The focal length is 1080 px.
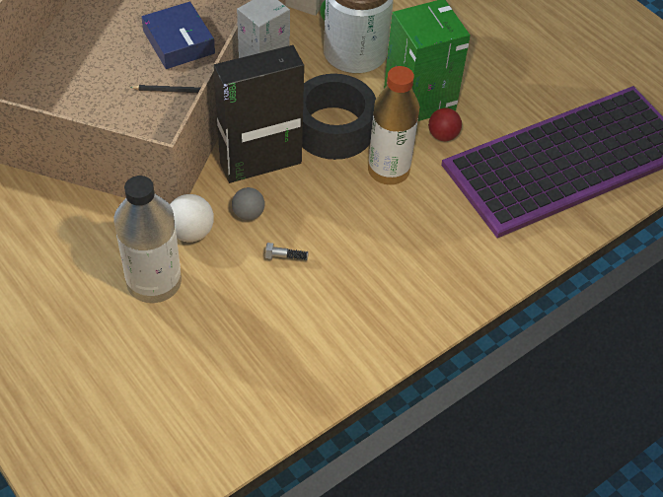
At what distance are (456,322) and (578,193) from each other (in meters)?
0.246

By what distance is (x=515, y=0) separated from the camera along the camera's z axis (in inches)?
61.90

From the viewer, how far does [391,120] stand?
126.4cm

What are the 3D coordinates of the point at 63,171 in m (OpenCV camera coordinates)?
(-0.329, -0.095, 1.321)

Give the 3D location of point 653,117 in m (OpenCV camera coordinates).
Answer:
(0.420, -0.171, 1.419)

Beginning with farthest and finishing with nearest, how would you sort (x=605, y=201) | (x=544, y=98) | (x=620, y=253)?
1. (x=620, y=253)
2. (x=544, y=98)
3. (x=605, y=201)

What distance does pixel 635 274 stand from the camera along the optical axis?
109.0cm

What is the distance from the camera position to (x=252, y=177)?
4.439ft

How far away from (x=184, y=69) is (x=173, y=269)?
1.197ft

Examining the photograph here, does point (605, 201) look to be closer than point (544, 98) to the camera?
Yes

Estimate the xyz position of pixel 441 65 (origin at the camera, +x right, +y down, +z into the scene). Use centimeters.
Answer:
(13.7, -22.8, 135.2)

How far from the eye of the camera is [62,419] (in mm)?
1144

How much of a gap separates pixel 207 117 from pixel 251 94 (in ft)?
0.344

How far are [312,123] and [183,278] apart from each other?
0.258 metres

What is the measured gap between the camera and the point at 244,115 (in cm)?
126.0

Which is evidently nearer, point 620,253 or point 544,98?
point 544,98

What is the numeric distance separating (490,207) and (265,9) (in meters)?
0.359

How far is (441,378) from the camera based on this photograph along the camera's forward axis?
1908mm

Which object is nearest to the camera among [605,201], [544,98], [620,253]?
[605,201]

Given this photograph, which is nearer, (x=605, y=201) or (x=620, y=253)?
(x=605, y=201)

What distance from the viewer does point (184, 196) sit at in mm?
1263

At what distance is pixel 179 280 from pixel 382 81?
422 mm

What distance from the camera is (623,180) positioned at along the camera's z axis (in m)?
1.359
